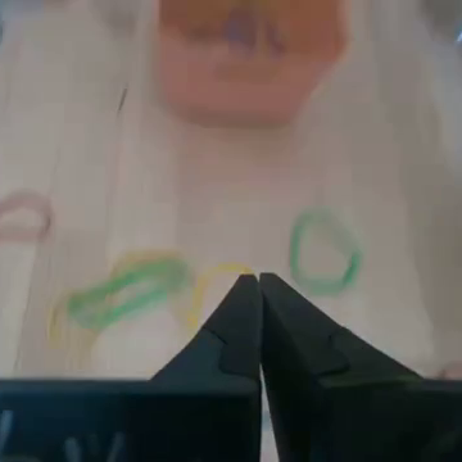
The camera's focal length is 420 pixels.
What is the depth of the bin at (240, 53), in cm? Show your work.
Actual size ≈ 12.2 cm
Edges: (158, 64), (333, 64)
Size in the image = 333 - 158 = 175 px
Distance from the camera = focal length · actual size / size in the image = 420 · 12.2 / 175 = 29.3 cm
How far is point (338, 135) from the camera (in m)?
0.367
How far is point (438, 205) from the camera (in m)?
0.355
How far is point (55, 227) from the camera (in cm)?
28.6
